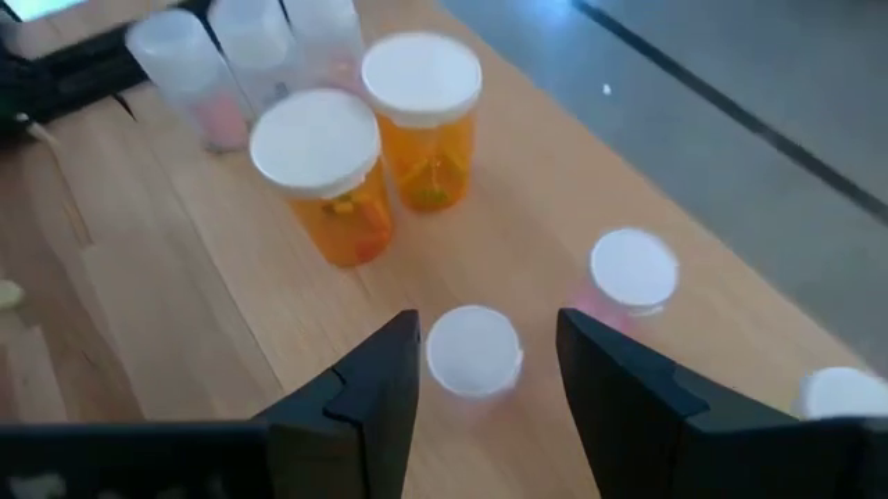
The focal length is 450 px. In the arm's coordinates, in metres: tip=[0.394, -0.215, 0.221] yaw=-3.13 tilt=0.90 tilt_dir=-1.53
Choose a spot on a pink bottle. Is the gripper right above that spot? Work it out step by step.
Pink bottle: at (473, 351)
Where the gripper would land: (493, 353)
Gap right in the picture ≈ -0.005 m
Gap up in the picture ≈ 0.000 m
Picture right, in the arm's axes = (cos(yaw), sin(yaw)) = (cos(-3.13), sin(-3.13)) = (-1.000, -0.012)
Picture up, in the arm's axes = (-sin(yaw), cos(yaw)) = (0.012, -1.000)
Move = gap right · picture right + gap up · picture up = -0.005 · (-1.000, -0.012) + 0.000 · (0.012, -1.000) = (0.005, 0.000) m
New position = tip + move = (0.394, -0.215) + (0.005, 0.000) = (0.399, -0.215) m
Distance to move = √(0.005² + 0.000²) = 0.005 m
Lined up (within 0.02 m)? 0.005 < 0.02, so yes
